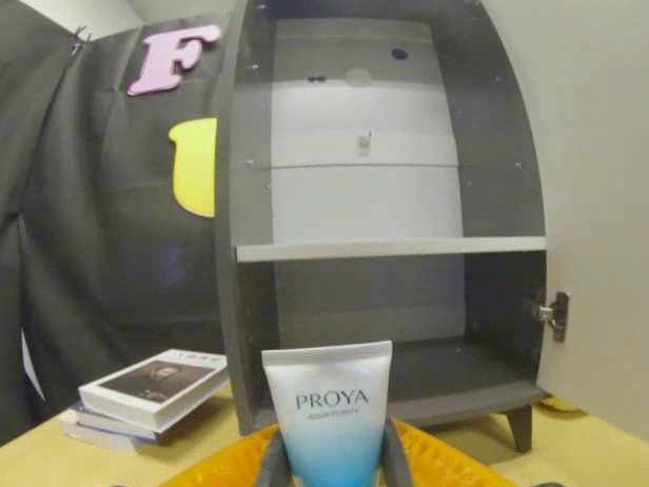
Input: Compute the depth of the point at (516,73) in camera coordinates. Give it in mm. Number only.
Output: 346
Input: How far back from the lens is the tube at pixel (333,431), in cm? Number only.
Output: 11.2
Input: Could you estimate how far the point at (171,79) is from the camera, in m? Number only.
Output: 0.886
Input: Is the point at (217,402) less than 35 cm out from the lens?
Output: no
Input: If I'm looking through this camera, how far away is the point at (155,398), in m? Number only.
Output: 0.388
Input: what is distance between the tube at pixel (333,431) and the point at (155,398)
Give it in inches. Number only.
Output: 16.0
